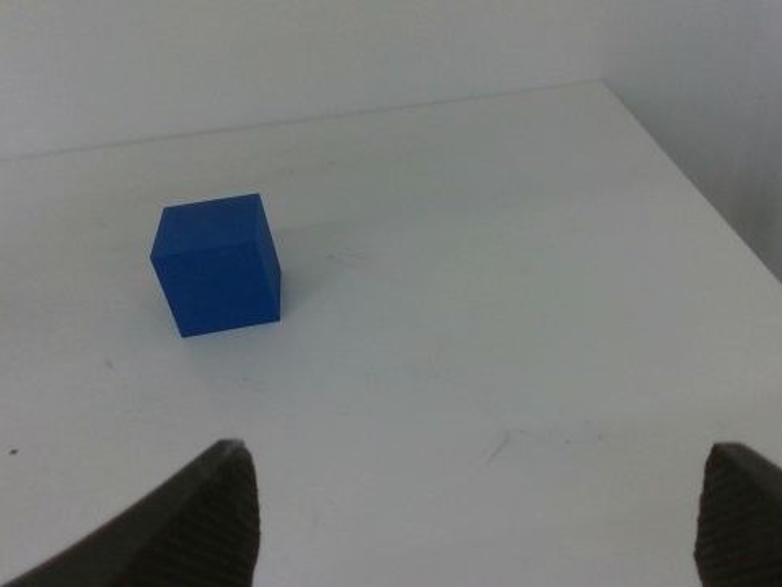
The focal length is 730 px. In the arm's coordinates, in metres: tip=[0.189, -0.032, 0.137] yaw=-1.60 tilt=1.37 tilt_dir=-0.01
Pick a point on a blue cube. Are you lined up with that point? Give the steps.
Blue cube: at (214, 263)
Going straight down, the gripper lands: below the image
Gap right in the image ≈ -0.125 m
Gap up in the image ≈ 0.230 m
Image right, in the arm's axes = (cos(yaw), sin(yaw)) = (cos(-1.60), sin(-1.60)) = (-0.029, -1.000)
Image up, in the arm's axes = (-sin(yaw), cos(yaw)) = (1.000, -0.029)
Move = gap right · image right + gap up · image up = -0.125 · (-0.029, -1.000) + 0.230 · (1.000, -0.029) = (0.234, 0.118) m
Target = tip + move = (0.189, -0.032) + (0.234, 0.118) = (0.423, 0.086) m
Length of the move = √(0.234² + 0.118²) = 0.262 m
Lined up (within 0.02 m)? 0.262 ≥ 0.02, so no
